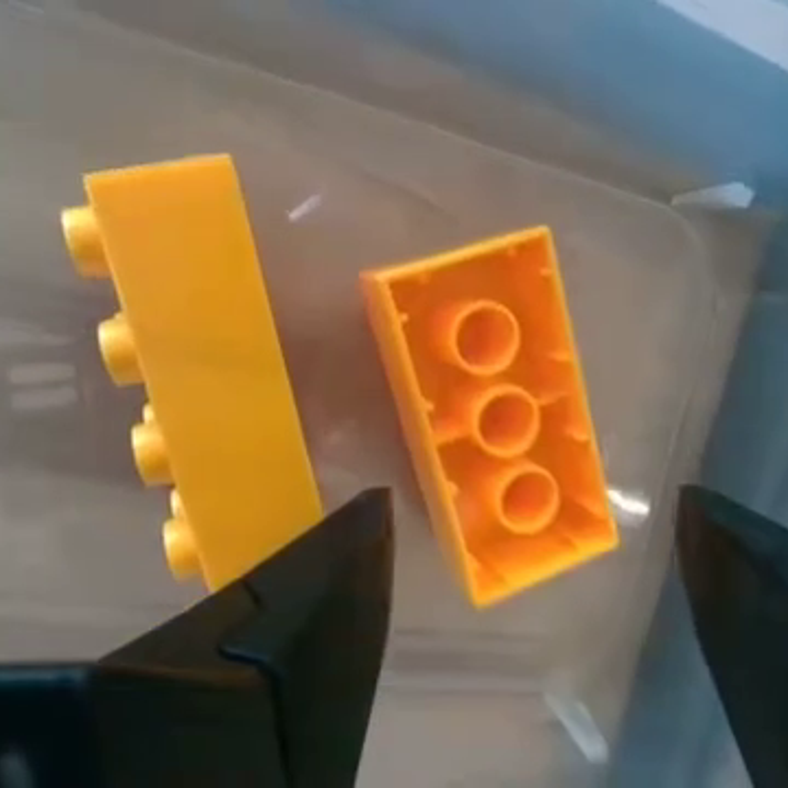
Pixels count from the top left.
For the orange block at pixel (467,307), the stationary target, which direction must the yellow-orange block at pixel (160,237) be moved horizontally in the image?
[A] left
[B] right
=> B
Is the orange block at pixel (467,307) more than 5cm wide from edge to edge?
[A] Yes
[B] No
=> B
